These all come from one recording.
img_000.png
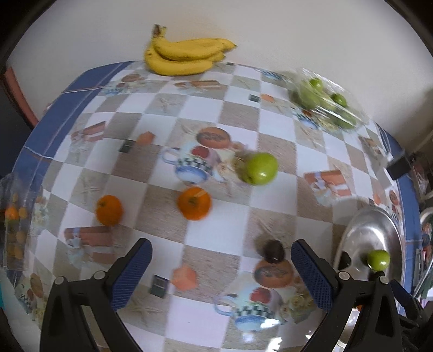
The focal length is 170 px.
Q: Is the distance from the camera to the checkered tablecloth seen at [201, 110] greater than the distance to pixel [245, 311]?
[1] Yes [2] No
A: 1
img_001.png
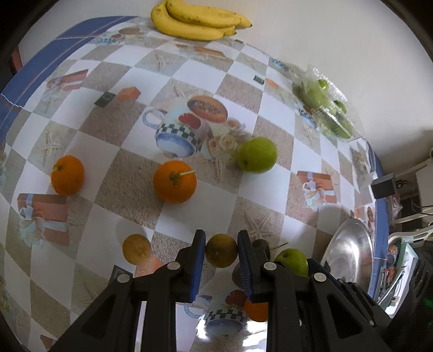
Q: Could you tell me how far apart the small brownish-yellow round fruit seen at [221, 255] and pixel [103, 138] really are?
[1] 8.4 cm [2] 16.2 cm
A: 2
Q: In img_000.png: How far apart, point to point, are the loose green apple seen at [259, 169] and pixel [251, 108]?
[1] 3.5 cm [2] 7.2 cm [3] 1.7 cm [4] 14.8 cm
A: 4
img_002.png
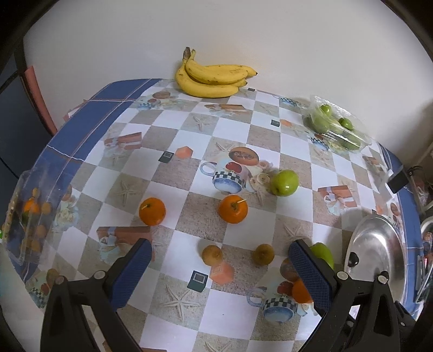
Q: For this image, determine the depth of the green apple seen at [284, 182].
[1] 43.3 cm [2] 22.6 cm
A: 2
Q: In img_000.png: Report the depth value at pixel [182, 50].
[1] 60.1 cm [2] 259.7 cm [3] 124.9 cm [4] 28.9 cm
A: 4
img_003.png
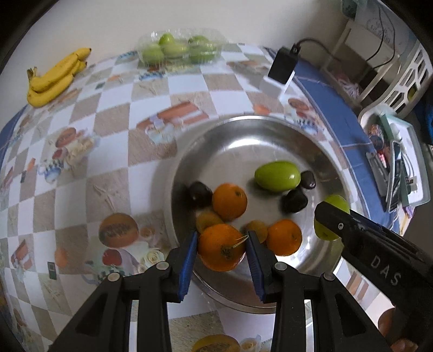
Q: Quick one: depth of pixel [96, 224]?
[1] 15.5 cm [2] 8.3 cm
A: 1
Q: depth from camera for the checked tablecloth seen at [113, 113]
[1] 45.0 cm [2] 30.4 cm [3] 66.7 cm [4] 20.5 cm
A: 4
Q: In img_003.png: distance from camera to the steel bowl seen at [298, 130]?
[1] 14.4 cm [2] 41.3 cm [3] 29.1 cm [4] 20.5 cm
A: 4
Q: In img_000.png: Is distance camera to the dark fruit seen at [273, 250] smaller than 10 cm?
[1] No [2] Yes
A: 1
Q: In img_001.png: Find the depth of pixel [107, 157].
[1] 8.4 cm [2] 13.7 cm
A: 2
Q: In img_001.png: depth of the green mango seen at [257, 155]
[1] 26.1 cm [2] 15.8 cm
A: 2
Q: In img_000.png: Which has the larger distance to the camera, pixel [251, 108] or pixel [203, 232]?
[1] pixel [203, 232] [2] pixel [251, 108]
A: 2
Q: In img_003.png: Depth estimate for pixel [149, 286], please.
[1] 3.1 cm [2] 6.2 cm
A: 2
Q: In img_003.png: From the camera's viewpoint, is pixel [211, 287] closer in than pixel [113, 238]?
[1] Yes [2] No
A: 1
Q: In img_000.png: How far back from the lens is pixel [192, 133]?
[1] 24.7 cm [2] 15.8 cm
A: 1
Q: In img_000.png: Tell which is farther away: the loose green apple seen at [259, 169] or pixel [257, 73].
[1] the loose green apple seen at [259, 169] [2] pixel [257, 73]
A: 2
